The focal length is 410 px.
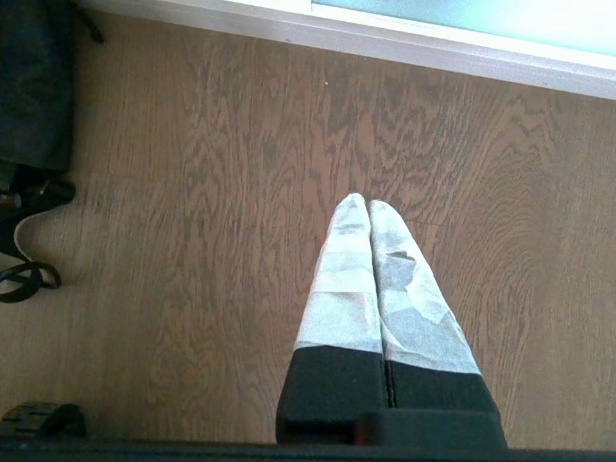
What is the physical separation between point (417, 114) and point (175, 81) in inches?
13.72

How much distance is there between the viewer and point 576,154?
1.919 ft

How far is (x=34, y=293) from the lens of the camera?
59.4 centimetres

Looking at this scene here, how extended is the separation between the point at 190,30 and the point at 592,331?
2.398 feet

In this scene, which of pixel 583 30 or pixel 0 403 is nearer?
pixel 583 30

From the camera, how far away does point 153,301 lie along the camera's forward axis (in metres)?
0.594

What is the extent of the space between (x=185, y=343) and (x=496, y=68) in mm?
583

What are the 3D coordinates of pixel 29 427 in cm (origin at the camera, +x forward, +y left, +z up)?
(48.4, 32.0, -22.6)

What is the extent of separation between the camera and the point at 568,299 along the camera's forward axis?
0.586 m

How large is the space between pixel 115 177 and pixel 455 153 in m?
0.486

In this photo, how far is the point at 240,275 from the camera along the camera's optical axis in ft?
1.946

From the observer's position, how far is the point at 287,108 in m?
0.592

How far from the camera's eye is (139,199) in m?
0.595

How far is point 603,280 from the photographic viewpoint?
0.585m

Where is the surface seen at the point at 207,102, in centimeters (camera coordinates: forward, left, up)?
(59.3, 14.1, 18.3)

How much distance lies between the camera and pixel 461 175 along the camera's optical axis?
0.588 metres

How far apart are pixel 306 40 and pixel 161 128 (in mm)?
239

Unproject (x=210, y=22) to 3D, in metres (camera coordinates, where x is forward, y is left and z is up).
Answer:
(0.577, 0.135, 0.290)

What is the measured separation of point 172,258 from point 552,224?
55.4cm

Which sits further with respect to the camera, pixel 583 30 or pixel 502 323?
pixel 502 323
